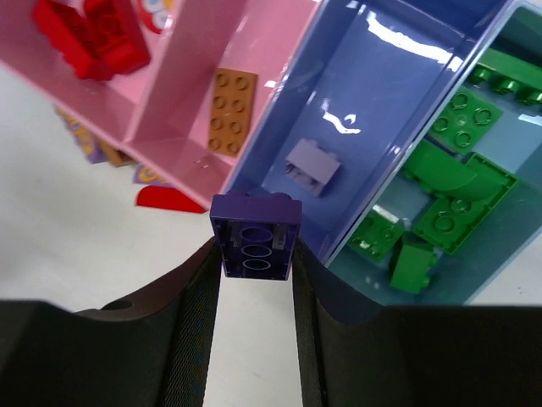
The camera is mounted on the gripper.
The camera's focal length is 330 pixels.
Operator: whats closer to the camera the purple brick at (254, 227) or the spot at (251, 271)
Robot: The purple brick at (254, 227).
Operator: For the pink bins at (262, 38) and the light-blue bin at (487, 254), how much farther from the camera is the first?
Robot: Roughly 55 mm.
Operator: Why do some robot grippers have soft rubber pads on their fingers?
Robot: The pads add grip and help keep the robot from damaging delicate objects.
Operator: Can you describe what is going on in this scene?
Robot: A dark gripper is holding a dark purple toy brick above some colourful open bins. The bins hold toy bricks that seem to be grouped by colour, with red and orange-brown ones in pink sections, a pale lavender one in a blue section and green ones in a teal section. A few more pieces lie outside the bins on the white surface.
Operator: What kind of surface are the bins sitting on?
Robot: They are sitting on a plain white surface that looks like a tabletop.
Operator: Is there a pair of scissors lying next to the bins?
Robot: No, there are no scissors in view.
